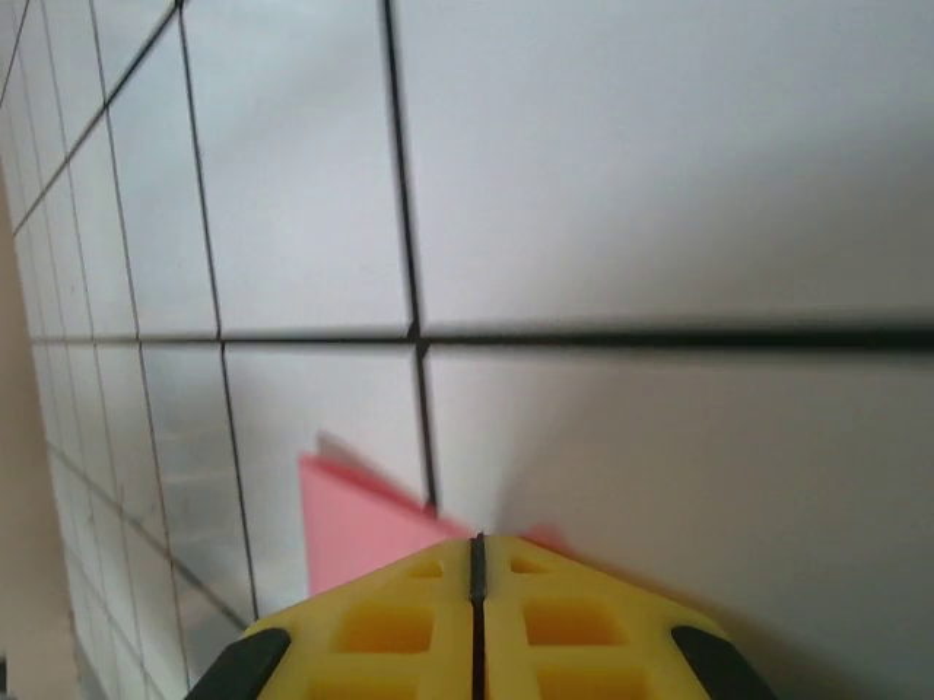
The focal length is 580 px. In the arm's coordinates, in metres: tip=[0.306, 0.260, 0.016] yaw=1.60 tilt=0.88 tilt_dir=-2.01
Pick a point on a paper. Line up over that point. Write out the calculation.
Paper: at (358, 511)
Going straight down, the gripper lands at: (502, 558)
Error right in the picture: about -0.041 m
Error up in the picture: about -0.002 m
Picture right, in the arm's axes = (cos(yaw), sin(yaw)) = (cos(1.60), sin(1.60)) = (-0.029, 1.000)
Picture up, in the arm's axes = (-sin(yaw), cos(yaw)) = (-1.000, -0.029)
Move = error right * picture right + error up * picture up = -0.041 * (-0.029, 1.000) + (-0.002) * (-1.000, -0.029) = (0.003, -0.041) m
New position = tip + move = (0.306, 0.260) + (0.003, -0.041) = (0.309, 0.219) m
Distance to move = sqrt(0.003^2 + (-0.041)^2) = 0.041 m
Already lined up (within 0.02 m)? 0.041 >= 0.02, so no
